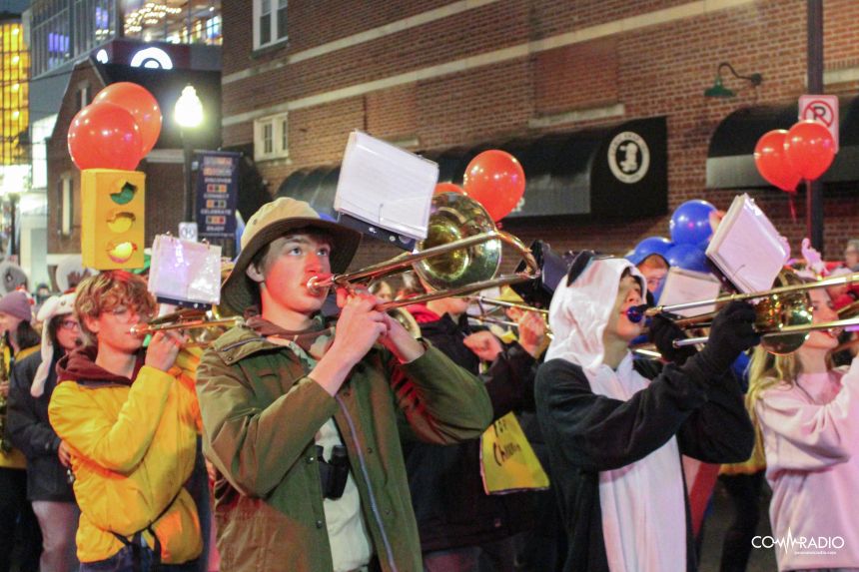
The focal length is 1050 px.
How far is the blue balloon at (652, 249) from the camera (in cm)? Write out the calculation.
Edges: (625, 255), (669, 252)
Physical size ≈ 36.2 cm
Apparent size = sqrt((669 - 625)^2 + (255 - 252)^2) = 44 px
Distance = focal length * physical size / apparent size = 1050 * 36.2 / 44 = 863.9 cm
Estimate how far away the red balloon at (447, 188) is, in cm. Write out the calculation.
Edges: (434, 191), (463, 190)
Physical size ≈ 14.4 cm
Apparent size = sqrt((463 - 434)^2 + (191 - 190)^2) = 29 px
Distance = focal length * physical size / apparent size = 1050 * 14.4 / 29 = 521.4 cm
